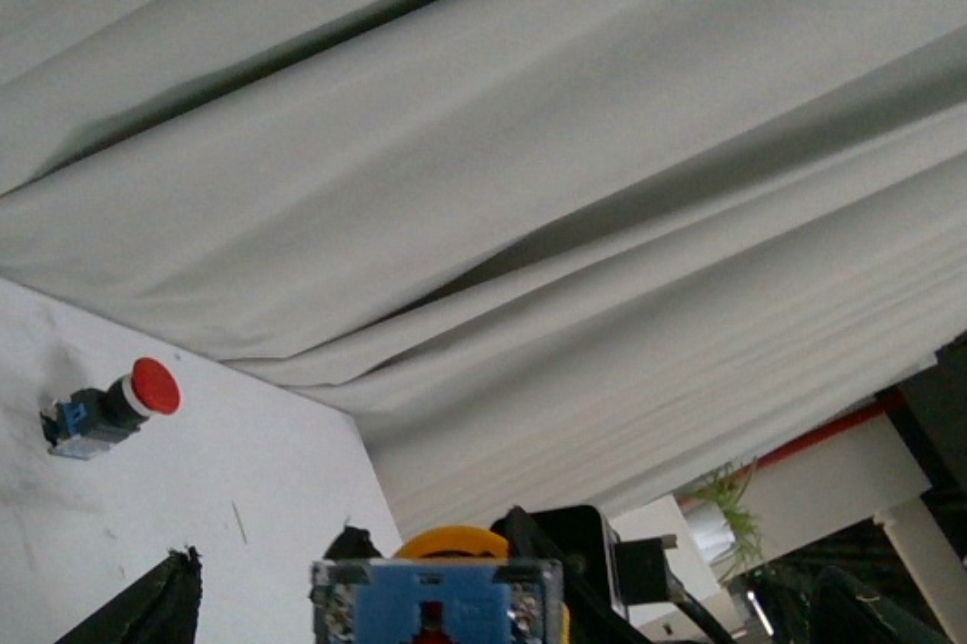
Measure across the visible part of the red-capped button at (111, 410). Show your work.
True span ≈ 8.3 cm
Opposite edges: (49, 443), (173, 378)
Span in the image = √((173 − 49)² + (443 − 378)²) = 140 px
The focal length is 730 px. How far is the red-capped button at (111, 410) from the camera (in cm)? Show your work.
Depth = focal length × true span / span in the image = 730 × 8.3 / 140 = 43.3 cm
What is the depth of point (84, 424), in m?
0.429
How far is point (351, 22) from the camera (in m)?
0.343
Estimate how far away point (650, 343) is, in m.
0.929
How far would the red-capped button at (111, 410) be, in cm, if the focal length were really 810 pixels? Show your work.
Depth = focal length × true span / span in the image = 810 × 8.3 / 140 = 48.0 cm
